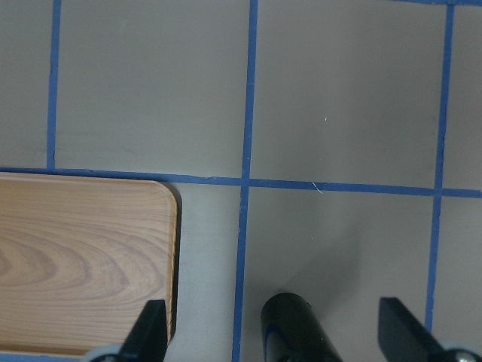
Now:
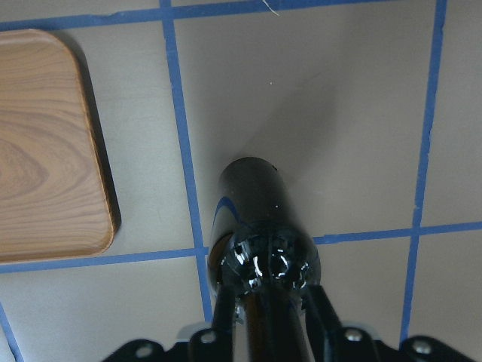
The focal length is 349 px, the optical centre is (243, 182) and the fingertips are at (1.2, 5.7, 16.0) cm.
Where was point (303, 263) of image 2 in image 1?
out of view
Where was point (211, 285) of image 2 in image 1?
out of view
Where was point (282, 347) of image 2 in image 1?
out of view
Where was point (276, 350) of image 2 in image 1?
out of view
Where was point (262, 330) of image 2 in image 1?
out of view
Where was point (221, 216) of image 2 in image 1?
[272, 342]
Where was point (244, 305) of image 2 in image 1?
out of view
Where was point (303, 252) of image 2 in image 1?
out of view
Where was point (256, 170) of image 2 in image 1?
[296, 304]
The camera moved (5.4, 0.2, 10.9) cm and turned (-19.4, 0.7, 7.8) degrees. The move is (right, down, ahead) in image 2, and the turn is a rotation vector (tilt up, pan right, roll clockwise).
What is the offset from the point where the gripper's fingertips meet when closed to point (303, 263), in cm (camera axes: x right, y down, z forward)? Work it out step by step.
Match in image 1: out of view, so can't triangulate
Depth by eye ≈ 20.7 cm
Right of the camera = (x − centre x) × depth ÷ focal length = (303 − 243) × 20.7 ÷ 349 = 3.6 cm
Down from the camera = (y − centre y) × depth ÷ focal length = (263 − 182) × 20.7 ÷ 349 = 4.8 cm
From the fingertips = (right, down, depth) − fingertips = (3.6, 4.8, 20.7) − (1.2, 5.7, 16.0) = (2.4, -0.9, 4.7) cm
Between the fingers? no
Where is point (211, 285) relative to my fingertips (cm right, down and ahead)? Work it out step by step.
Match in image 1: out of view, so can't triangulate
Depth by eye ≈ 21.8 cm
Right of the camera = (x − centre x) × depth ÷ focal length = (211 − 243) × 21.8 ÷ 349 = -2.0 cm
Down from the camera = (y − centre y) × depth ÷ focal length = (285 − 182) × 21.8 ÷ 349 = 6.4 cm
From the fingertips = (right, down, depth) − fingertips = (-2.0, 6.4, 21.8) − (1.2, 5.7, 16.0) = (-3.2, 0.7, 5.8) cm
Between the fingers? no
